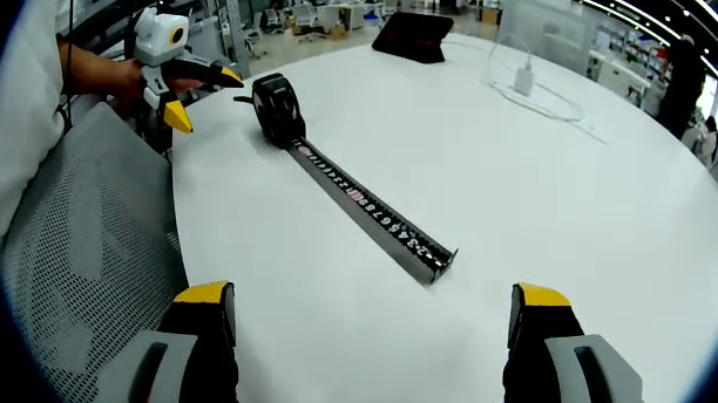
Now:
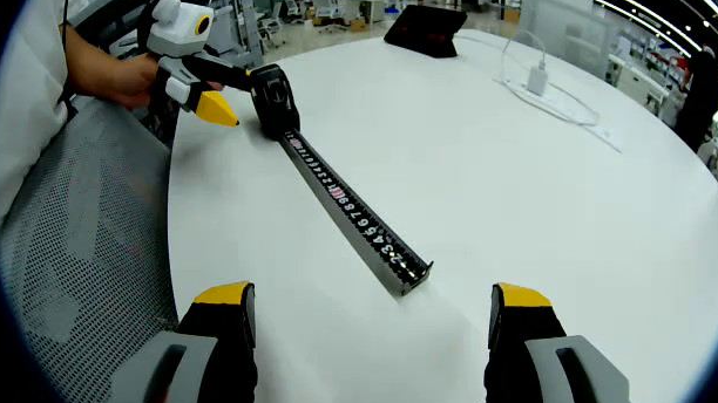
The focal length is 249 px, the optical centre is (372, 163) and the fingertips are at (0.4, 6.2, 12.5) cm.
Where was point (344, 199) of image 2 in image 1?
[363, 201]
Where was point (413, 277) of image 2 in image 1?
[440, 265]
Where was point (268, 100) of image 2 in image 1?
[275, 108]
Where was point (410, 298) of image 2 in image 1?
[437, 284]
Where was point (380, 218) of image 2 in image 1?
[402, 216]
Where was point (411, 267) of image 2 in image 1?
[437, 257]
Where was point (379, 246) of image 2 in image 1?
[405, 241]
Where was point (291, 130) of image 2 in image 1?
[298, 138]
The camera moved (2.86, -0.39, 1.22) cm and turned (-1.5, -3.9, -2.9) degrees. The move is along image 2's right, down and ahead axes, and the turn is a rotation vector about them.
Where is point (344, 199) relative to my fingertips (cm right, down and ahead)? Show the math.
Same point in image 1: (363, 201)
Lens distortion: small
Corrected for the turn = (363, 201) rotated by (1.5, 3.9, 2.9) degrees = (378, 194)
Shift in x = 378 - 344 = 34 px
Pixels from centre = 378 - 372 = 6 px
Depth = (focal length * move right - pixels from centre * move ahead) / shift = (249 * 2.86 - 6 * 1.22) / 34 = (712.14 - 7.32) / 34 = 704.82 / 34 = 20.7 cm
Right of the camera = (x - centre x) * depth / focal length = (344 - 372) * 20.7 / 249 = -2.3 cm
Down from the camera = (y - centre y) * depth / focal length = (199 - 163) * 20.7 / 249 = 3.0 cm
Offset = (right, down, depth) - fingertips = (-2.3, 3.0, 20.7) - (0.4, 6.2, 12.5) = (-2.7, -3.2, 8.2) cm
If I closed now, would that point be between the fingertips? no
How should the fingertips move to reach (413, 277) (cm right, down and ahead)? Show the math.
Same point in image 1: (440, 265)
Lens distortion: small
Corrected for the turn = (440, 265) rotated by (1.5, 3.9, 2.9) degrees = (453, 263)
Shift in x = 453 - 413 = 40 px
Pixels from centre = 453 - 372 = 81 px
Depth = (focal length * move right - pixels from centre * move ahead) / shift = (249 * 2.86 - 81 * 1.22) / 40 = (712.14 - 98.82) / 40 = 613.32 / 40 = 15.3 cm
Right of the camera: about 2.7 cm
Down from the camera: about 7.6 cm
Offset = (right, down, depth) - fingertips = (2.7, 7.6, 15.3) - (0.4, 6.2, 12.5) = (2.3, 1.4, 2.8) cm
If I closed now, would that point be between the fingertips? no
